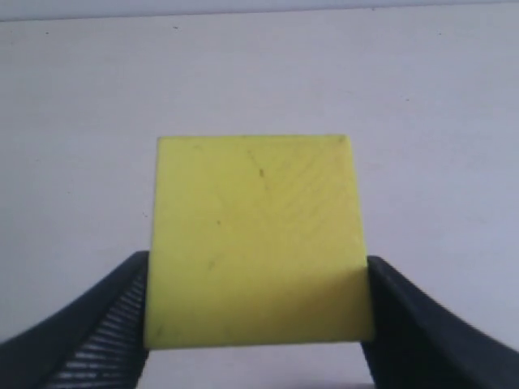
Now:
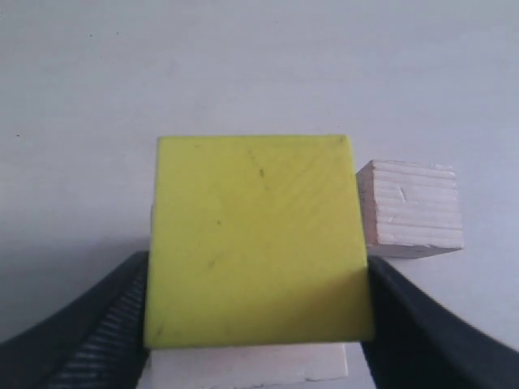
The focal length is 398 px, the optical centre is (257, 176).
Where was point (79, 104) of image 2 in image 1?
hidden
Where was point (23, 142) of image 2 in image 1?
hidden
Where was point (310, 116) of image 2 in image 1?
hidden
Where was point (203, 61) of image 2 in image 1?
hidden
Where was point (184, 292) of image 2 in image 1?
moved
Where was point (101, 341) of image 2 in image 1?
on the gripper
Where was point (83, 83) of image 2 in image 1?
hidden
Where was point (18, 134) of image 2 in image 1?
hidden
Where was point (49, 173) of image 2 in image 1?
hidden
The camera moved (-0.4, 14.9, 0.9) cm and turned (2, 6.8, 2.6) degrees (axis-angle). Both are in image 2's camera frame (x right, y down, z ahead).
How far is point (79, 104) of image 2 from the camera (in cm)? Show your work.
In image 1: hidden, so can't triangulate
Estimated depth ≈ 27.4 cm
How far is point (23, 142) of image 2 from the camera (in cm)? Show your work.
In image 1: hidden, so can't triangulate
Estimated depth ≈ 26.2 cm
